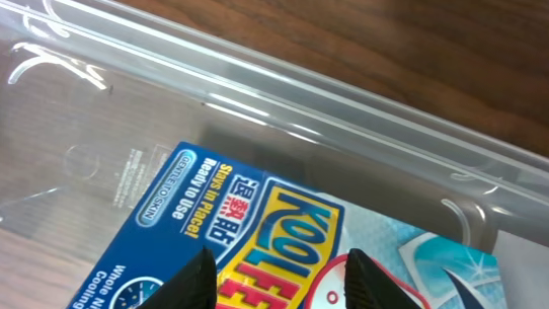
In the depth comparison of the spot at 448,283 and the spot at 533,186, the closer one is the spot at 448,283.
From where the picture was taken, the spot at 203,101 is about 18.9 centimetres away.
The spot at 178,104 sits 18.9 centimetres from the camera.
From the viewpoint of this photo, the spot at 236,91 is 18.9 centimetres away.
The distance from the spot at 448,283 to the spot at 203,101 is 15.8 centimetres.
